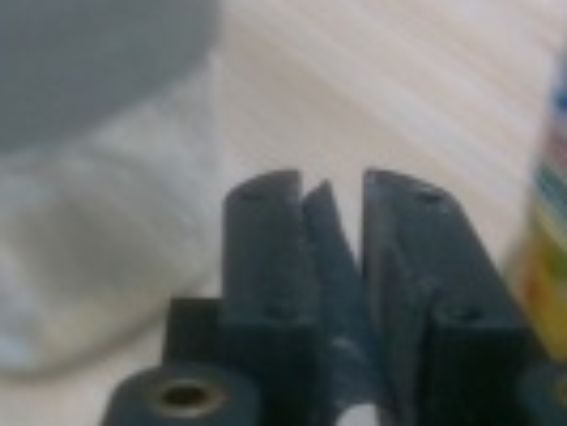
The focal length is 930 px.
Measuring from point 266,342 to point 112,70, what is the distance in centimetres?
9.3

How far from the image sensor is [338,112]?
0.907ft

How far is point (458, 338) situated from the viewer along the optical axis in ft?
0.235

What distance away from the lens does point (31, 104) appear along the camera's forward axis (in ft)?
0.486

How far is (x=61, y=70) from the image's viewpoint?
0.148m

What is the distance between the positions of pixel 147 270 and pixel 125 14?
0.083 meters

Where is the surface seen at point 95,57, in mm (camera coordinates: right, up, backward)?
(-31, 26, -151)

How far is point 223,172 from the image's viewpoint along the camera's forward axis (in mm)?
256

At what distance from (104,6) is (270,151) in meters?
0.120

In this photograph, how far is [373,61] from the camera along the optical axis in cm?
29.5

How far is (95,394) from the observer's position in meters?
0.204

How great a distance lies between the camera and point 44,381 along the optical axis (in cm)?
20.6

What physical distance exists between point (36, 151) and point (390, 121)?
0.141 meters

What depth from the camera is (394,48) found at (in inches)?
11.82

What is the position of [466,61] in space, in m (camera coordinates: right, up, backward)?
(0.058, 0.048, -0.297)

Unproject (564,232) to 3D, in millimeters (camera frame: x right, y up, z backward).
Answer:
(47, -3, -158)
